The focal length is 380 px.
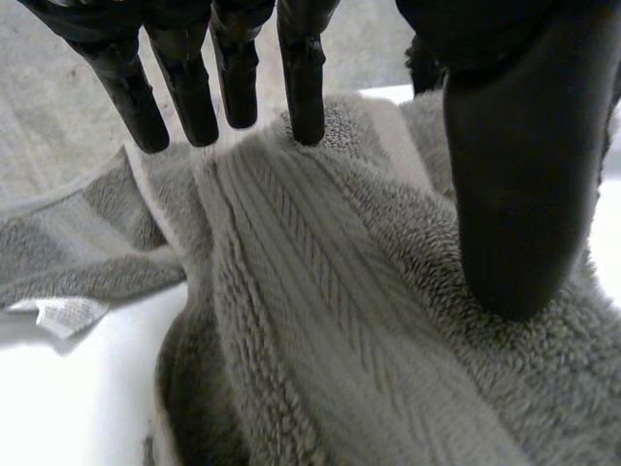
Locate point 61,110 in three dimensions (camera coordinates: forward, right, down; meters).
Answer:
(0.527, -0.349, -0.176)

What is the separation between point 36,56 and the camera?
0.497m

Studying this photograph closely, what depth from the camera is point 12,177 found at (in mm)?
500

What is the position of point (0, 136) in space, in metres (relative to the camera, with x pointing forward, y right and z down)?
(0.485, -0.400, -0.128)

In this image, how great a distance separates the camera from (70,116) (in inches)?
21.04

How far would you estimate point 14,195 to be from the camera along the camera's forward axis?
0.505 metres

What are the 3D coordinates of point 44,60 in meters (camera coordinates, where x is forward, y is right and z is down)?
(0.503, -0.356, -0.234)

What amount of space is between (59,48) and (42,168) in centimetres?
16.5

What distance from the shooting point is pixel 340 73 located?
90.3 cm

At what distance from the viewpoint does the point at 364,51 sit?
95.0cm

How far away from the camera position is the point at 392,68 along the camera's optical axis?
1.039 m

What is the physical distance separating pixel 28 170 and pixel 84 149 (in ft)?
0.251

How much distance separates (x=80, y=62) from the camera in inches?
20.94

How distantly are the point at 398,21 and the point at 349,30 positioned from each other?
207 mm

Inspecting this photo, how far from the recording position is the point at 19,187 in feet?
1.667
